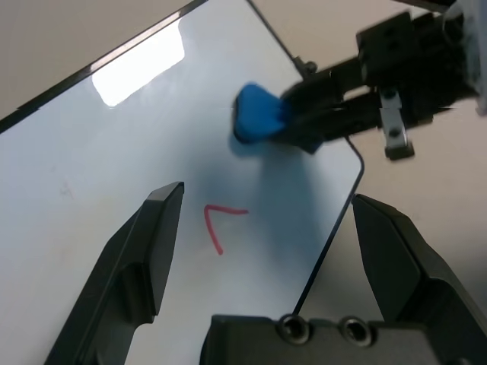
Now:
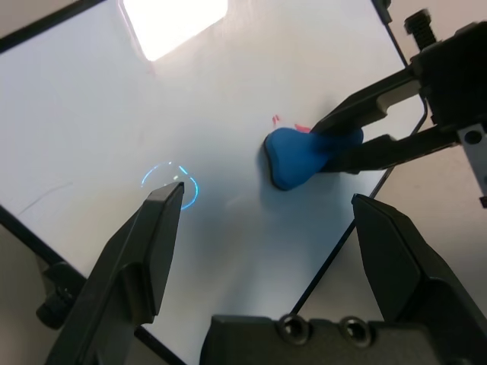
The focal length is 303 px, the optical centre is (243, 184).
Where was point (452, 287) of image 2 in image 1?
on the gripper
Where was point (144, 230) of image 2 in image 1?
on the gripper
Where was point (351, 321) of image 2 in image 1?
on the gripper
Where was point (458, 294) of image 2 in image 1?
on the gripper
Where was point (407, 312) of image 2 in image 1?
on the gripper
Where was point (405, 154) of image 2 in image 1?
moved
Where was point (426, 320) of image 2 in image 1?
on the gripper
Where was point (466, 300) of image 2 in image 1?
on the gripper
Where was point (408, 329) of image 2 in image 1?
on the gripper
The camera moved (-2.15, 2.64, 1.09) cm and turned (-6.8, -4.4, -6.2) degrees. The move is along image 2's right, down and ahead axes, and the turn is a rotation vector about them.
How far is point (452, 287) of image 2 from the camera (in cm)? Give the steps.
Match in image 1: it moves with the camera, so can't triangulate
Depth ≈ 7.5 cm
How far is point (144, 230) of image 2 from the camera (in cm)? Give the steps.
Match in image 1: it moves with the camera, so can't triangulate
Depth ≈ 8.8 cm
